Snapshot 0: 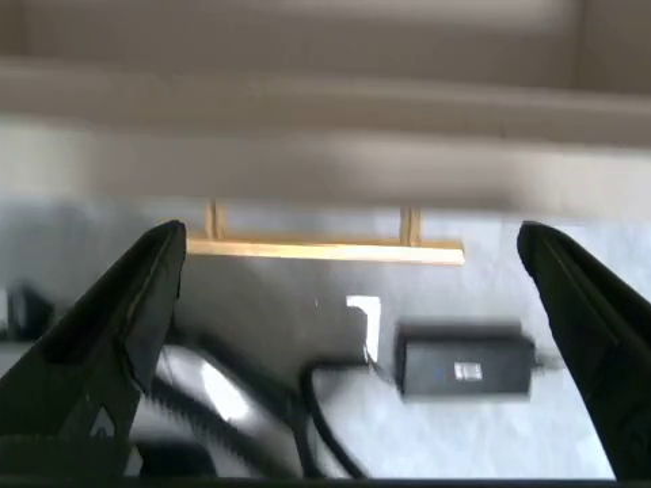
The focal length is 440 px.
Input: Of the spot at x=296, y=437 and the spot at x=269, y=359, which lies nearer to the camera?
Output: The spot at x=296, y=437.
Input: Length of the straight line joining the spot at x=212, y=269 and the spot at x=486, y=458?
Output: 57.0 cm.
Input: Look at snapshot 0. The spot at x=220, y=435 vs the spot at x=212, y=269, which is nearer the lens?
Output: The spot at x=220, y=435.
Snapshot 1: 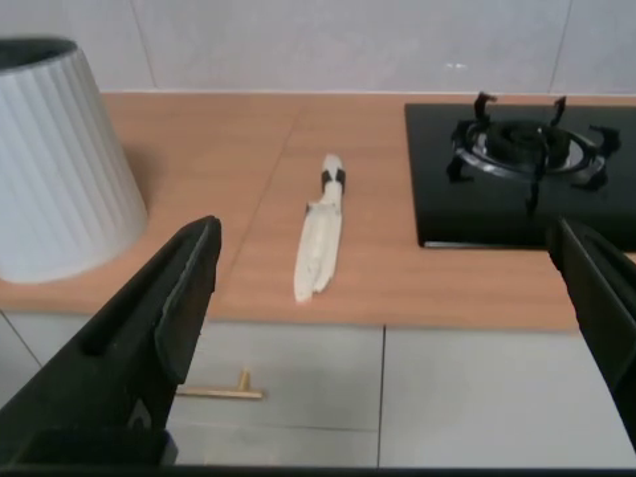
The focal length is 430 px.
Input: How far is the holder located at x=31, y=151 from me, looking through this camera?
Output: 37.2 cm.
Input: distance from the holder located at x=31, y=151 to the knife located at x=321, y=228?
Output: 26.5 cm.
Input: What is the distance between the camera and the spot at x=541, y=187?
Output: 52.2 cm.
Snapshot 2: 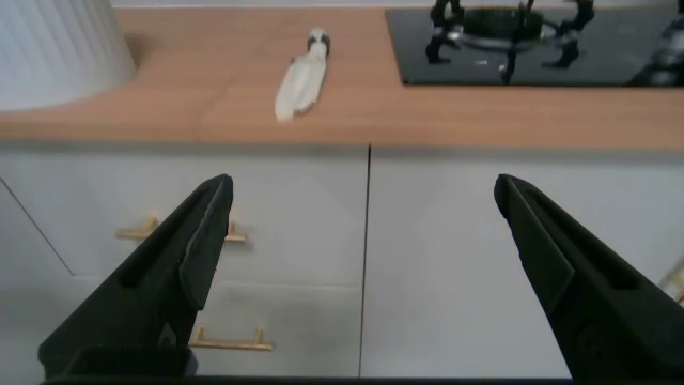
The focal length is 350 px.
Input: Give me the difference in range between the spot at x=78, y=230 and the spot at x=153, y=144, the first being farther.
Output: 8.9 cm.
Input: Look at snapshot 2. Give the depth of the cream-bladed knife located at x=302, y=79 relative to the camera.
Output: 33.8 cm.
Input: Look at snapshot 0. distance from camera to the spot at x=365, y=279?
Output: 66.5 cm.
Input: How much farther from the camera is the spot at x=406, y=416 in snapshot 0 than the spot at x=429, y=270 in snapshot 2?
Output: 30.7 cm.
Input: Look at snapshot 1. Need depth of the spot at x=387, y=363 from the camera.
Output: 43.1 cm.
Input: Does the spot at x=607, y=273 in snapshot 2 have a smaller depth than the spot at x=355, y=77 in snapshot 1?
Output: Yep.
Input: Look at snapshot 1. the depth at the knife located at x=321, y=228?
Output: 46.4 cm.
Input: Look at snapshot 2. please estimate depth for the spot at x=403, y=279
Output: 43.3 cm.
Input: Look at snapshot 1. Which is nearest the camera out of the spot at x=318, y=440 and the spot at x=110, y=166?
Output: The spot at x=110, y=166.
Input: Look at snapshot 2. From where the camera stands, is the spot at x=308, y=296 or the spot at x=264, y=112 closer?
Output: The spot at x=264, y=112.
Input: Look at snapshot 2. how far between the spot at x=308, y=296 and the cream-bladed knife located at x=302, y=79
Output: 28.0 cm.
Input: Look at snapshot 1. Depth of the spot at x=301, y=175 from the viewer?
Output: 58.9 cm.
